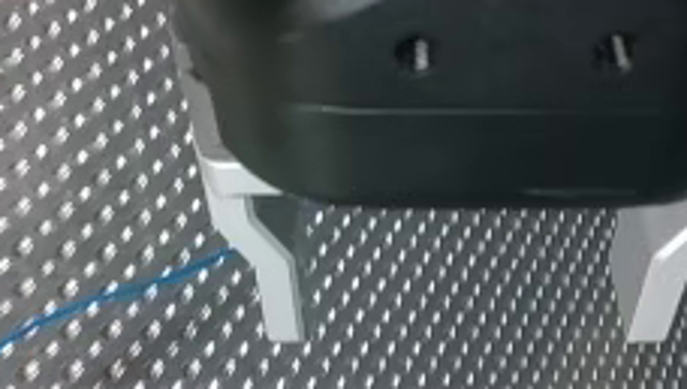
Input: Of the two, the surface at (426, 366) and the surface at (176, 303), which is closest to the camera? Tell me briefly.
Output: The surface at (176, 303) is in front.
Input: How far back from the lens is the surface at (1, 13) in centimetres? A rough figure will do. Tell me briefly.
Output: Depth: 49 cm.
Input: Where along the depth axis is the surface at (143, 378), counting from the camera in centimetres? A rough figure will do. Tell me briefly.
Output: Close to 45 cm.
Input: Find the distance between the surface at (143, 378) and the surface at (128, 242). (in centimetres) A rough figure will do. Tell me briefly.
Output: Around 7 cm, point to point.
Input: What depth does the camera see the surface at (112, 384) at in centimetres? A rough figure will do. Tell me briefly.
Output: It's roughly 44 cm from the lens.
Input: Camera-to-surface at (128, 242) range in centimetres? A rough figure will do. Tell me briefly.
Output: I'd say 47 cm.
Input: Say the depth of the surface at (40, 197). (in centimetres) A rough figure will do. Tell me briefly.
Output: Around 46 cm.
